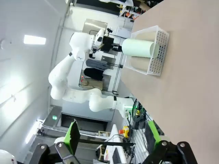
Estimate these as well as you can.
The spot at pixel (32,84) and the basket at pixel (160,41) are 2.91 metres apart.
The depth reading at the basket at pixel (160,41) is 0.46 metres.
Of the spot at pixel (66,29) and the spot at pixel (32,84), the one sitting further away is the spot at pixel (66,29).
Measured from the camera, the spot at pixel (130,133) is 0.96 metres away.
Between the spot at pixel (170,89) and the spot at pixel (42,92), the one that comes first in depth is the spot at pixel (170,89).
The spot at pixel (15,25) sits 1.40 metres from the camera.
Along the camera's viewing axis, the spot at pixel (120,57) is 4.01 metres out.
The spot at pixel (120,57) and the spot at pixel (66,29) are 2.02 metres apart.
